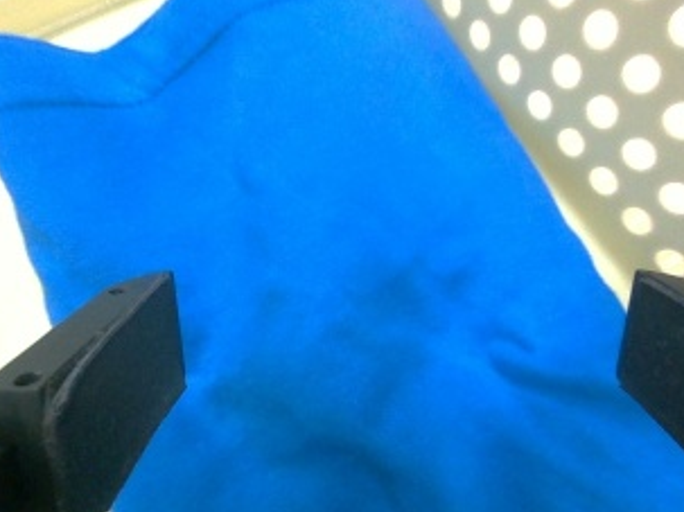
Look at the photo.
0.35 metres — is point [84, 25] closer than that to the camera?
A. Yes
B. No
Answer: A.
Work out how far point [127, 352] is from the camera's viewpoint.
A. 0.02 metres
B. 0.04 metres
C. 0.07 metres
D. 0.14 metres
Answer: C.
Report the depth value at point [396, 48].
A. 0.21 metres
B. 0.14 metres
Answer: B.
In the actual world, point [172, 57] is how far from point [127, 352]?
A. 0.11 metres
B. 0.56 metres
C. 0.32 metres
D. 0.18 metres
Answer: A.
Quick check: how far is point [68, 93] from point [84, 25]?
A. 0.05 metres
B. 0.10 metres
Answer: A.
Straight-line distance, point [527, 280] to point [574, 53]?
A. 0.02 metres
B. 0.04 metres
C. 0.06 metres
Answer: C.
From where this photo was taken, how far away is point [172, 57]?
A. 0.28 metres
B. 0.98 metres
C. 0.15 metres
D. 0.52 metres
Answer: C.
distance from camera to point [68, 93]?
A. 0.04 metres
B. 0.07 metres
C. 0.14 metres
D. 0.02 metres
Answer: C.
